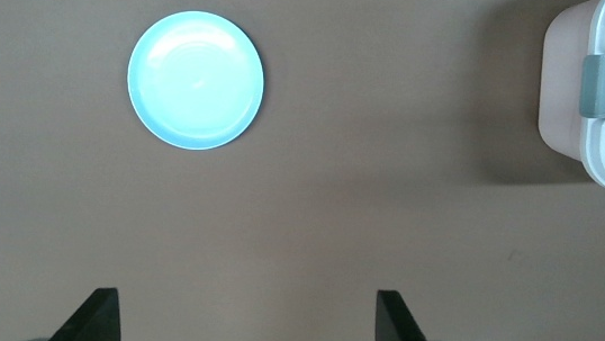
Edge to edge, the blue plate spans 7.4 inches.
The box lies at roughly 17.3 inches from the camera.
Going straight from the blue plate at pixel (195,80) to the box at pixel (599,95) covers 18.5 inches.
